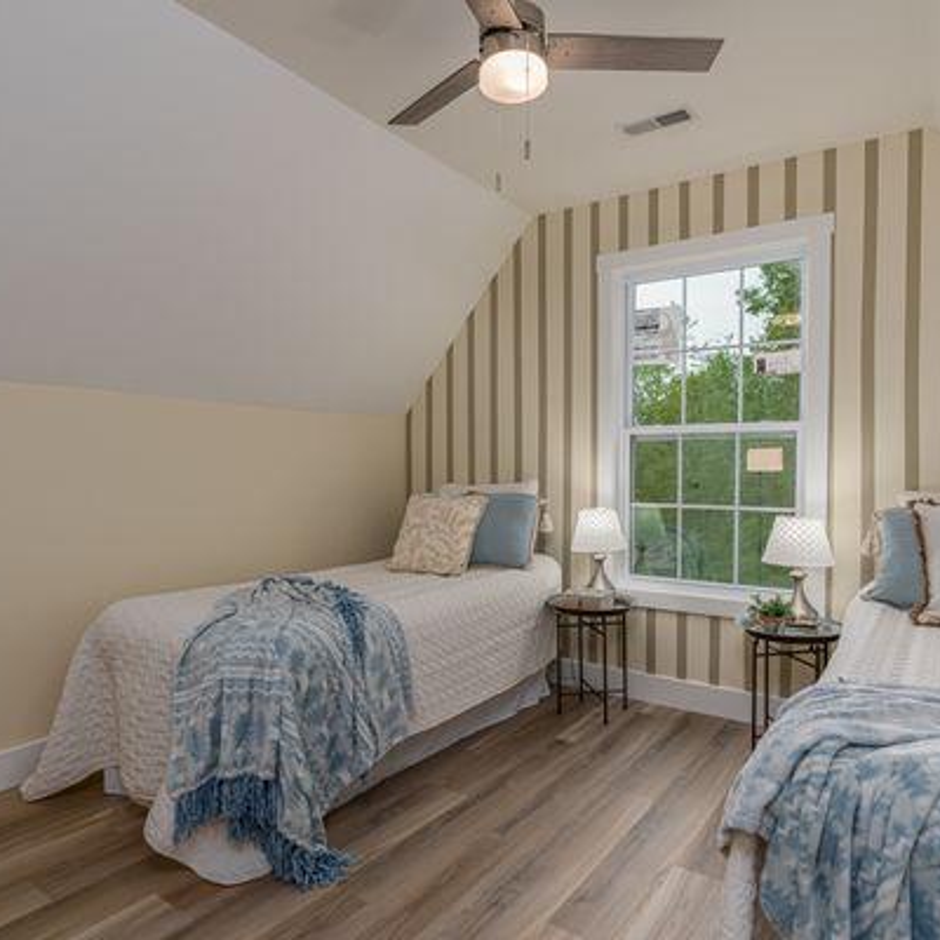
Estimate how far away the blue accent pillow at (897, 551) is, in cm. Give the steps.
Endpoints: (909, 507), (892, 607)
Real span ≈ 37.4 cm
Span in the image = sqrt((909 - 892)^2 + (607 - 507)^2) = 101 px
Focal length ≈ 680 px
Depth = focal length * real span / span in the image = 680 * 37.4 / 101 = 251.8 cm
